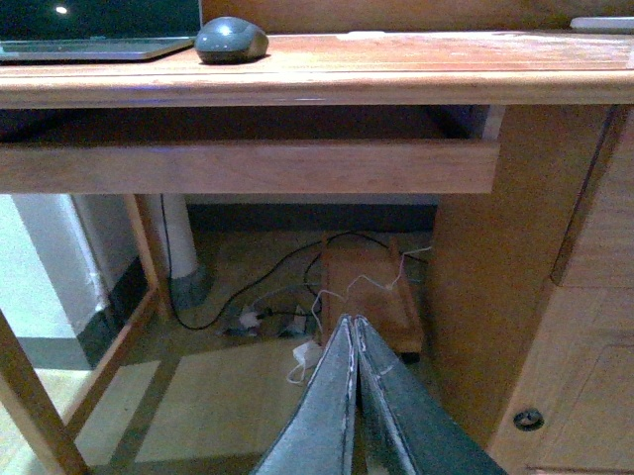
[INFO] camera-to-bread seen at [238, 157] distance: No bread in this image.
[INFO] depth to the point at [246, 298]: 131.6 centimeters.
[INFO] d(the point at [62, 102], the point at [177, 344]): 92.6 centimeters.
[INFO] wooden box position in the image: [367, 287]
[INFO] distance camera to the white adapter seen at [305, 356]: 109.1 centimeters.
